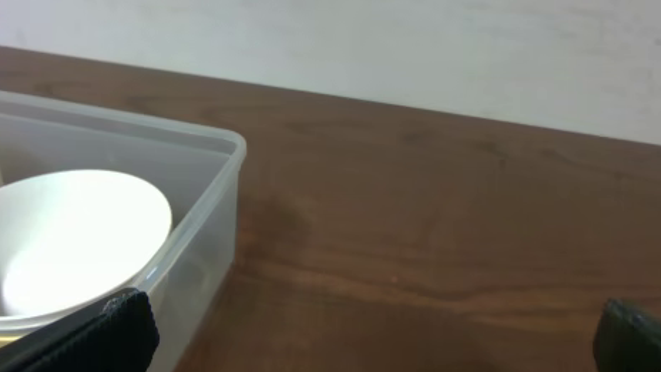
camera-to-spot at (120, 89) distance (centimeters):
57
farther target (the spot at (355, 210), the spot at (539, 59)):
spot at (539, 59)
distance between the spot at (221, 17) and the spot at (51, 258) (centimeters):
39
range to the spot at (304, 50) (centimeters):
58
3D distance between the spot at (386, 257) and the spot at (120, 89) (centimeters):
40
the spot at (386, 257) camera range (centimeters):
36
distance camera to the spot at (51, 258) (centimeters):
28
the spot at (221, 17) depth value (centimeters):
58
